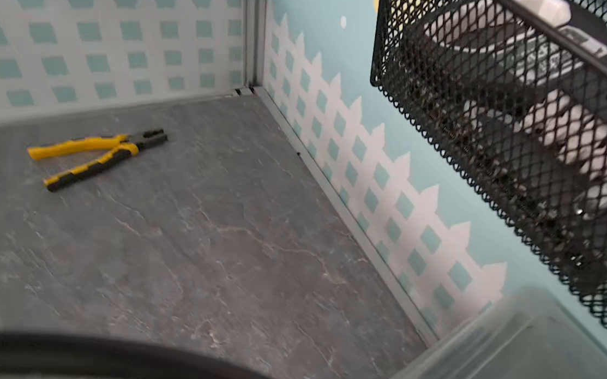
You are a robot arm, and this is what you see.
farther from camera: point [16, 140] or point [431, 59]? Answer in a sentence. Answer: Of point [16, 140] and point [431, 59], the more distant from the viewpoint is point [16, 140].
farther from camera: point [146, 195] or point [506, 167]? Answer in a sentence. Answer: Of point [146, 195] and point [506, 167], the more distant from the viewpoint is point [146, 195].
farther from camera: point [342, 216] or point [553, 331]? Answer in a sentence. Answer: Of point [342, 216] and point [553, 331], the more distant from the viewpoint is point [342, 216].
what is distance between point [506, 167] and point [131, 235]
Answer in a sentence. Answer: The real-world distance between point [506, 167] and point [131, 235] is approximately 49 cm.
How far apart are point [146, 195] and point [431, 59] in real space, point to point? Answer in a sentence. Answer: The straight-line distance between point [146, 195] and point [431, 59] is 48 cm.
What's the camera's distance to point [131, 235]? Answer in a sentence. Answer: Along the camera's viewing axis, point [131, 235] is 53 cm out.
